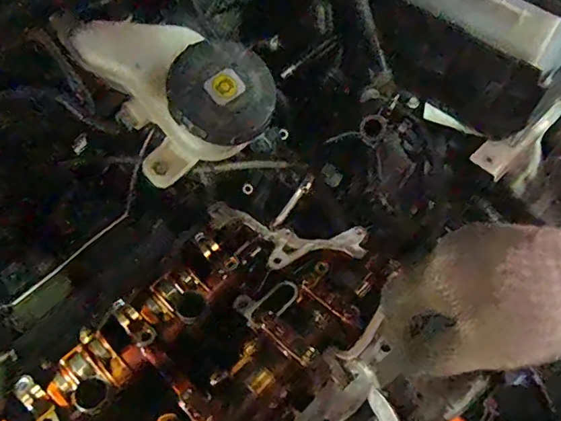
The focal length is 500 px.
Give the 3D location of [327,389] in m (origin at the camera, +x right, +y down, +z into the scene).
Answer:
(0.039, 0.148, 0.412)

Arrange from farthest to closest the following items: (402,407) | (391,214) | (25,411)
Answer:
(391,214) > (402,407) > (25,411)

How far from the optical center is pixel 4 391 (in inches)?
15.26

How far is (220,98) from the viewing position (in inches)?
12.66

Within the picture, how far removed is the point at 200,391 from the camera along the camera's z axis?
1.297 ft

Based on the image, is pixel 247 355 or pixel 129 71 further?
pixel 247 355

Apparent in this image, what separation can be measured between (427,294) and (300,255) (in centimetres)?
16.8

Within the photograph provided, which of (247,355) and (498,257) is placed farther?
(247,355)

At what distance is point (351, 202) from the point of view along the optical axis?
0.537 meters

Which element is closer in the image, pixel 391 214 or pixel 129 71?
pixel 129 71

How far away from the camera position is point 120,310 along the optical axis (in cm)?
43.1

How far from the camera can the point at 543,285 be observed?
27.7cm

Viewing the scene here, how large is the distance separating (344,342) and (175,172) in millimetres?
188

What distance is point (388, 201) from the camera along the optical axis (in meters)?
0.528

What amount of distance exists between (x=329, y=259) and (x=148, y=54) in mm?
231

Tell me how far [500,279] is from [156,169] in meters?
0.245

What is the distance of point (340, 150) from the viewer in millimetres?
533

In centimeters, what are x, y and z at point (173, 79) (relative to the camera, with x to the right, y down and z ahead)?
(-6.9, -8.4, 31.9)

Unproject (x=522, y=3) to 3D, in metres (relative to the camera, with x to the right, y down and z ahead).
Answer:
(0.205, -0.175, 0.420)

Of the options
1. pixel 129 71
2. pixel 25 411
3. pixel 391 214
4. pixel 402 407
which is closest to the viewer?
pixel 129 71

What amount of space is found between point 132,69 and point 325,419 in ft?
0.995

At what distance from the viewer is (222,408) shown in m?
0.386

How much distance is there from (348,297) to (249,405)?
11.8 cm
